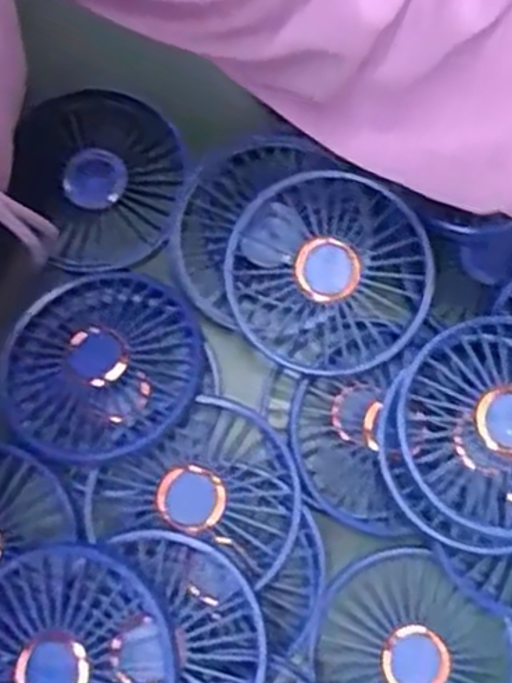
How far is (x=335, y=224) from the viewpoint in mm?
416

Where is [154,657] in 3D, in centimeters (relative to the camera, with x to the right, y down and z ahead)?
(-3.7, 11.7, 37.2)

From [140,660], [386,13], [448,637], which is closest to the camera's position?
[386,13]

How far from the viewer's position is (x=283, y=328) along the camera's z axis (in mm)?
422

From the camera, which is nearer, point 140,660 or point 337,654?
point 140,660

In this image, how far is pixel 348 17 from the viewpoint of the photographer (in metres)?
0.261

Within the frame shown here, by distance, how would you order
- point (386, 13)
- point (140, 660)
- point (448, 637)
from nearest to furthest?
point (386, 13) → point (140, 660) → point (448, 637)

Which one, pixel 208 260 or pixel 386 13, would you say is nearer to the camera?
pixel 386 13

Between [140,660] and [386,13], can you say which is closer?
[386,13]

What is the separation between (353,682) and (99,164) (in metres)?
0.253

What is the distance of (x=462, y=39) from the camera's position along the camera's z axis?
0.915 feet

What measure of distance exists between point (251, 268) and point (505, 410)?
0.125 meters

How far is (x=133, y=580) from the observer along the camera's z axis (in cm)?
37.2

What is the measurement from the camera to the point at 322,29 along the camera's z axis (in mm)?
265

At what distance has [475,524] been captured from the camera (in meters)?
0.376

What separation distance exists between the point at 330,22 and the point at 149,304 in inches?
7.80

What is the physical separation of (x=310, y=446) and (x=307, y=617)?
7.0cm

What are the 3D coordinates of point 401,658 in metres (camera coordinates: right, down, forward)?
(0.060, 0.129, 0.405)

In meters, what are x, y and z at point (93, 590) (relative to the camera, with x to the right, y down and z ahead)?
(-0.061, 0.094, 0.377)

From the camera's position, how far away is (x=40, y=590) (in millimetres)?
380

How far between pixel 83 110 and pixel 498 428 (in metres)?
0.241

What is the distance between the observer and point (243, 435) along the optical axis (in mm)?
436

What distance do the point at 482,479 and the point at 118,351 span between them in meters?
0.161
